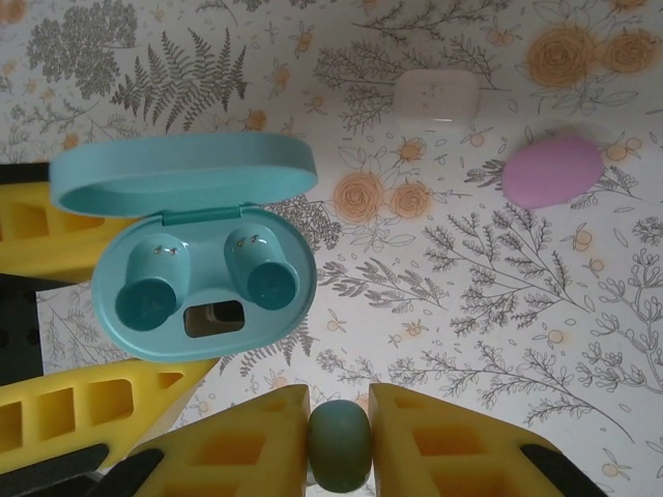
distance from camera to the table at (466, 311)?
(1) 48 cm
(2) 29 cm
(3) 78 cm
(4) 18 cm
2
distance from camera to the open teal case at (202, 271)?
(1) 11 cm
(2) 7 cm
1
distance from camera to pixel (554, 22)?
(1) 28 cm
(2) 62 cm
1
distance from camera to pixel (643, 228)?
(1) 26 cm
(2) 16 cm
1
distance from camera to pixel (409, 99)?
(1) 124 cm
(2) 29 cm
(3) 14 cm
(4) 60 cm
2
distance from camera to pixel (164, 479)?
(1) 6 cm
(2) 9 cm
1
Tell me the distance from the camera to pixel (10, 293).
(1) 21 cm
(2) 7 cm
(3) 10 cm
(4) 14 cm
4
What's the camera depth reading for pixel (428, 67)?
(1) 31 cm
(2) 47 cm
(3) 20 cm
(4) 71 cm
1
